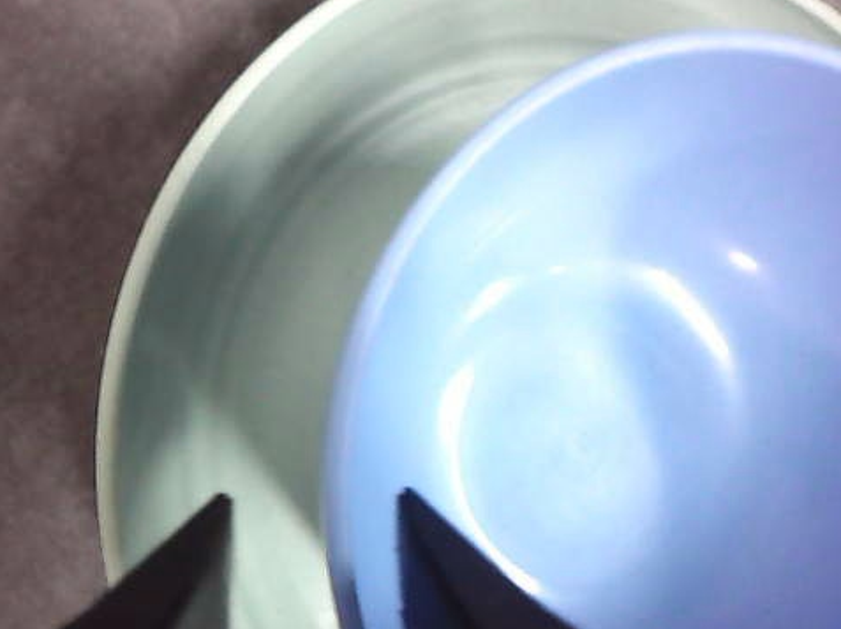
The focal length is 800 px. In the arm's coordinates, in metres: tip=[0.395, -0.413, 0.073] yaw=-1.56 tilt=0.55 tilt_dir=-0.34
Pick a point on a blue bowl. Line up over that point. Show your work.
Blue bowl: pixel (609, 353)
Where the gripper would land: (324, 515)
Offset right in the picture: about 0.067 m
Offset up in the picture: about 0.029 m
Picture right, in the arm's axes = (cos(yaw), sin(yaw)) = (cos(-1.56), sin(-1.56)) = (0.011, -1.000)
Picture up, in the arm's axes = (-sin(yaw), cos(yaw)) = (1.000, 0.011)
Move = offset right * picture right + offset up * picture up = 0.067 * (0.011, -1.000) + 0.029 * (1.000, 0.011) = (0.030, -0.067) m
Goal = tip + move = (0.395, -0.413) + (0.030, -0.067) = (0.425, -0.480) m
Length of the move = sqrt(0.030^2 + (-0.067)^2) = 0.073 m
Lined up before the move (within 0.02 m)? 0.073 >= 0.02, so no
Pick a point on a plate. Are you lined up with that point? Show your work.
Plate: pixel (288, 194)
Where the gripper would land: (324, 515)
Offset right in the picture: about -0.001 m
Offset up in the picture: about 0.060 m
Picture right, in the arm's axes = (cos(yaw), sin(yaw)) = (cos(-1.56), sin(-1.56)) = (0.011, -1.000)
Picture up, in the arm's axes = (-sin(yaw), cos(yaw)) = (1.000, 0.011)
Move = offset right * picture right + offset up * picture up = -0.001 * (0.011, -1.000) + 0.060 * (1.000, 0.011) = (0.060, 0.002) m
Goal = tip + move = (0.395, -0.413) + (0.060, 0.002) = (0.455, -0.411) m
Length of the move = sqrt(0.060^2 + 0.002^2) = 0.060 m
Lined up (within 0.02 m)? 0.060 >= 0.02, so no
